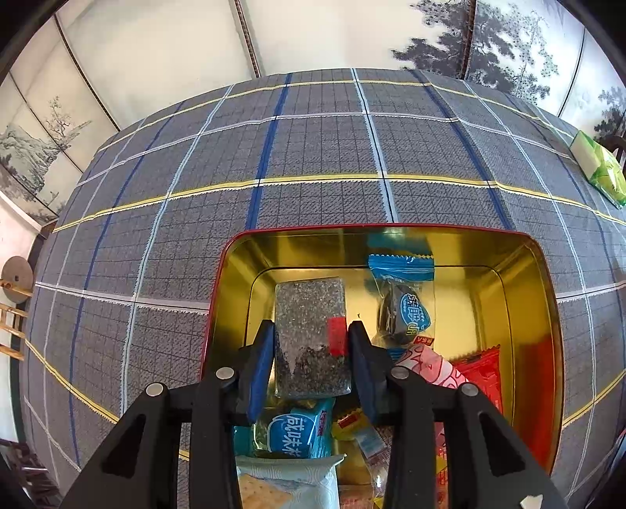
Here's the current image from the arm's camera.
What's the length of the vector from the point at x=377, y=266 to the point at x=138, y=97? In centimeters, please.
I get 76.2 cm.
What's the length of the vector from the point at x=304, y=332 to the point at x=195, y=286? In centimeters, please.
I get 9.7 cm.
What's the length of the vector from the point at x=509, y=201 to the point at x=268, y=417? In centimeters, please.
I get 25.1 cm.
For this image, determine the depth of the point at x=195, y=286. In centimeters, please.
Close to 16.1 cm.
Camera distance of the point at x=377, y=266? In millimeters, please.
Somewhere near 128 mm.
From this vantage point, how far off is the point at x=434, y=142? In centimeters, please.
About 19.8 cm from the camera.
